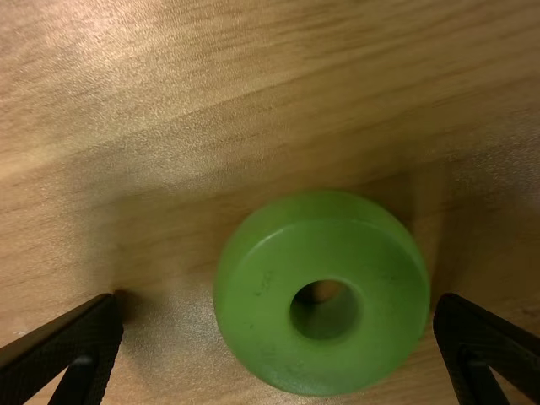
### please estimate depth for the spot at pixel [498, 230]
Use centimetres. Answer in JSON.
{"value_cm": 9.1}

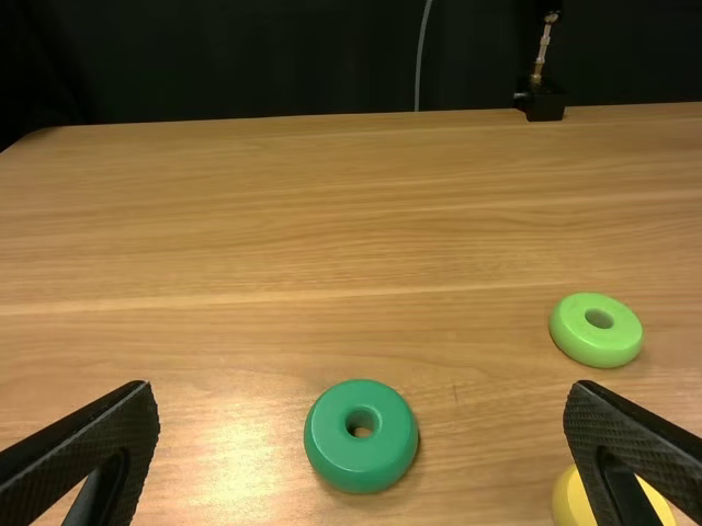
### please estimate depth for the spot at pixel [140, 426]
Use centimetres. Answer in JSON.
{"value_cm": 7.6}

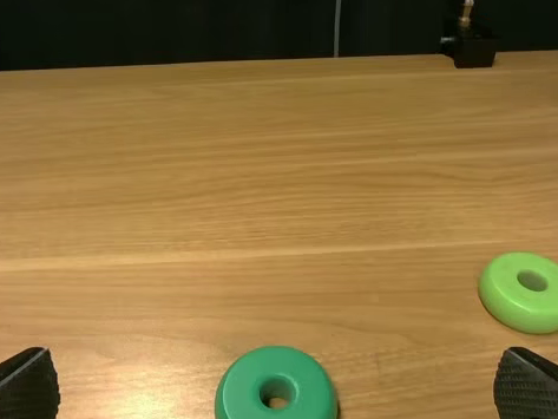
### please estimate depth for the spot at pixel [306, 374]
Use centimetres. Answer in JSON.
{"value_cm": 22.0}

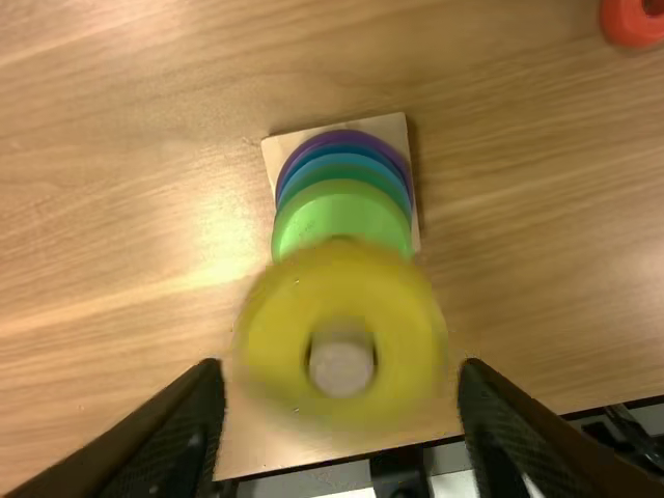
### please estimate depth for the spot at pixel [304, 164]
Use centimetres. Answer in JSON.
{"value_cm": 19.1}

